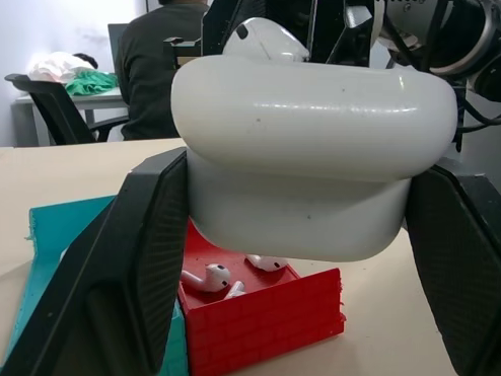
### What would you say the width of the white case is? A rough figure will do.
The white case is approximately 0.05 meters in width.

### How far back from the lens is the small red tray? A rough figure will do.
The range from the camera to the small red tray is 0.18 meters.

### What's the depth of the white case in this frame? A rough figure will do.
The camera depth at the white case is 0.07 meters.

